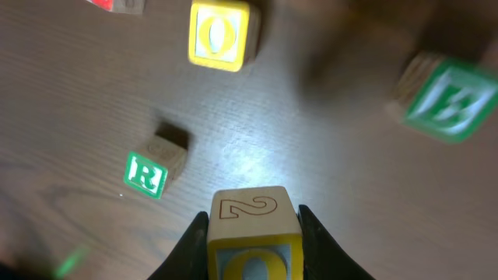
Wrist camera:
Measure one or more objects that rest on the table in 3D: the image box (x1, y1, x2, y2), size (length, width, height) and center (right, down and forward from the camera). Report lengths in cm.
1. green letter block: [124, 136, 186, 199]; [3.3, 3.0, 3.1]; [-6.6, 1.8, 18.6] cm

